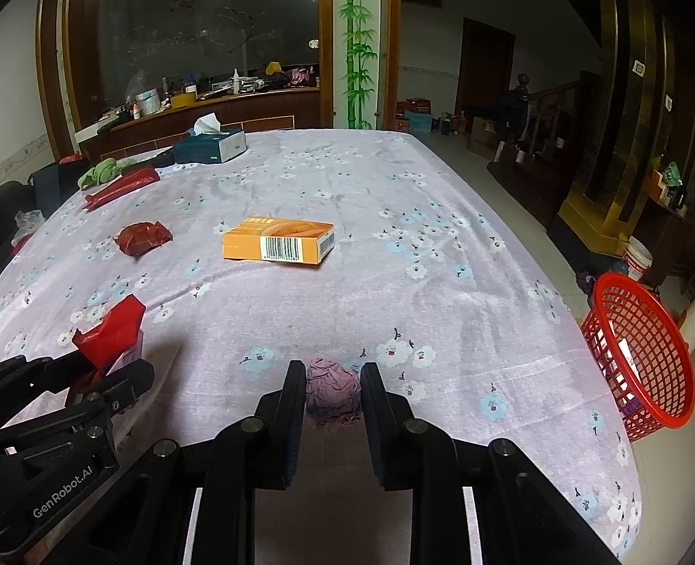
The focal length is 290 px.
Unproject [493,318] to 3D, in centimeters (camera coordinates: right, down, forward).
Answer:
(12.7, 3.0, 22.7)

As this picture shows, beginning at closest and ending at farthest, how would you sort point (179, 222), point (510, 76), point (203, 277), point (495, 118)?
point (203, 277) < point (179, 222) < point (495, 118) < point (510, 76)

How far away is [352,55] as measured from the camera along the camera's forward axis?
0.952 meters

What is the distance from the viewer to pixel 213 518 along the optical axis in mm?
39

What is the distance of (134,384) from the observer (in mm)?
113

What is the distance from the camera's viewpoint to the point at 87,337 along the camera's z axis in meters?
0.105

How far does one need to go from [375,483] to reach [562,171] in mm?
3085

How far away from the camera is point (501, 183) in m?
2.549

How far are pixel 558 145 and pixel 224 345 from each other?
353.8 centimetres

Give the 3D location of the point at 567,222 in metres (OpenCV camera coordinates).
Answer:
(1.601, -0.449, 1.630)

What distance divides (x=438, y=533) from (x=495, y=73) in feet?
17.444

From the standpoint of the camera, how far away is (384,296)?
24.5 cm

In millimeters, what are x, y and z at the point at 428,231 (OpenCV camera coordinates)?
(95, -60, 327)

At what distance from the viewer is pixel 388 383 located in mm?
184

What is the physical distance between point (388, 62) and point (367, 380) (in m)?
1.207

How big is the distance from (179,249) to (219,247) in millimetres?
53

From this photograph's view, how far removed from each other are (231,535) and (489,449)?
7.0 centimetres

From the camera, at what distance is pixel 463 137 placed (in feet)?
12.548

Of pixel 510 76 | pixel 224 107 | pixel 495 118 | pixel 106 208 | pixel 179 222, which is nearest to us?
pixel 179 222

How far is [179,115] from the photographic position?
2.878ft

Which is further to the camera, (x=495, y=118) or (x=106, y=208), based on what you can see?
(x=495, y=118)

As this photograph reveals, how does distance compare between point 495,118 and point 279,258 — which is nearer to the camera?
point 279,258

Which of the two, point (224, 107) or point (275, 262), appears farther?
point (224, 107)
